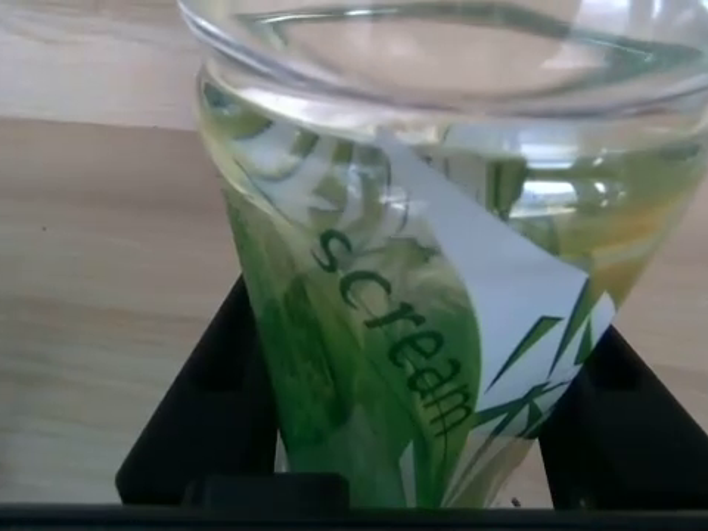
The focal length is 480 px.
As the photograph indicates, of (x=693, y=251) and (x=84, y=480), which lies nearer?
(x=84, y=480)

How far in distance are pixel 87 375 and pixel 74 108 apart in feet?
0.989

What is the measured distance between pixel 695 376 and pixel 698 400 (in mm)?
14

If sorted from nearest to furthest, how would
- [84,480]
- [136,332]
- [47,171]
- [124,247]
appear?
[84,480] → [136,332] → [124,247] → [47,171]

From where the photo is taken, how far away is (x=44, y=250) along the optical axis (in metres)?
0.275

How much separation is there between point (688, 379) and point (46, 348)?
288 millimetres

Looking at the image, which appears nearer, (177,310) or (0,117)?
(177,310)

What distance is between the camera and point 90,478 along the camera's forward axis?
0.560 ft

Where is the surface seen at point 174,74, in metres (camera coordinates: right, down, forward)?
(-0.140, -0.149, 0.379)

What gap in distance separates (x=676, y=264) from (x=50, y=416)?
32.5 cm

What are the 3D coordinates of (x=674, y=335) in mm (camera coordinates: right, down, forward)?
(159, 35, 234)

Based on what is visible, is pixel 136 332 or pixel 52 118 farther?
pixel 52 118

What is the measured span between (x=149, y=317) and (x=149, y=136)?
222 millimetres

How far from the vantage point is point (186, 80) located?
14.97 inches

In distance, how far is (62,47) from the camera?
0.381m

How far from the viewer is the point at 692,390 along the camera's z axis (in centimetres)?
20.9

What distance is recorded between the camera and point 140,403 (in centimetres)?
19.5

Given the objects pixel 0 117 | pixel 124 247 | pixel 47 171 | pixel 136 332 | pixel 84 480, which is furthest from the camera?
pixel 0 117

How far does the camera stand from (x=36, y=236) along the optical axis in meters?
0.285

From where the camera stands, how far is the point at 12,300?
241mm

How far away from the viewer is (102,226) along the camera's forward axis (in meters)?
0.295

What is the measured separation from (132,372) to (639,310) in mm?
248

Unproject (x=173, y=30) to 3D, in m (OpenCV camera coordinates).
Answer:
(-0.133, -0.174, 0.357)
